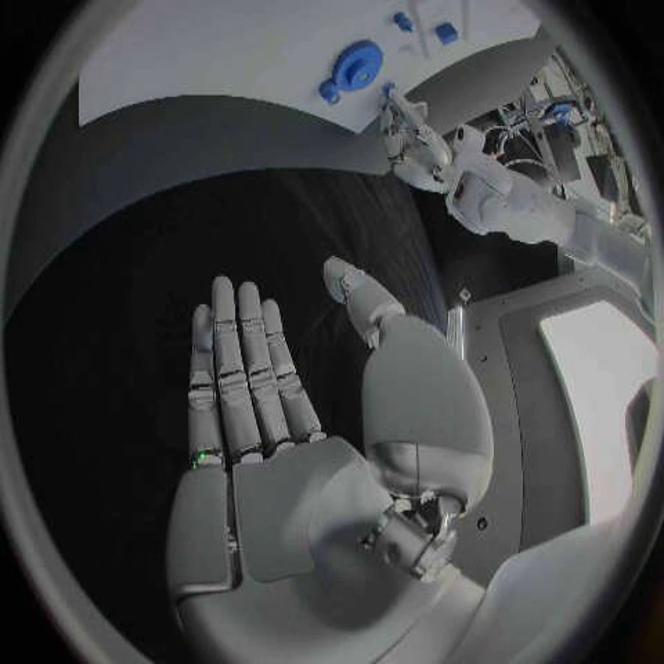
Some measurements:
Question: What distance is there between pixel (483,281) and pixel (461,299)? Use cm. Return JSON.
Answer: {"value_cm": 43.7}

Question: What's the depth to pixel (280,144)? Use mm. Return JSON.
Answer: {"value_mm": 211}

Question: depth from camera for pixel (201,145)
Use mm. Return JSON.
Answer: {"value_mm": 131}

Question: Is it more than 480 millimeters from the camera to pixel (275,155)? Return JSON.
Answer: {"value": false}

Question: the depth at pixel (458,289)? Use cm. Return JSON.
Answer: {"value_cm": 244.0}

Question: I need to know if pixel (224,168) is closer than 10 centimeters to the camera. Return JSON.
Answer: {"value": false}

